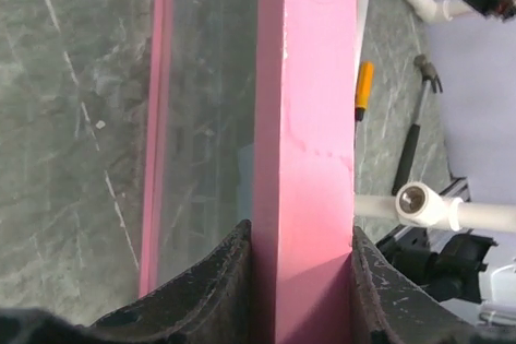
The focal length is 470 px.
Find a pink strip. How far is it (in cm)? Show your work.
Position in the image: (304, 55)
Endpoints: (254, 173), (352, 175)
Apparent span = sqrt((352 - 254)**2 + (175 - 173)**2) = 98 px
Actual span ~ 2.4 cm
Distance = focal length * actual span / apparent span = 470 * 2.4 / 98 = 11.5 cm
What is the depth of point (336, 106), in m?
0.111
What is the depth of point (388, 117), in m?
0.714
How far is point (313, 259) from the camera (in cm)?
11.0
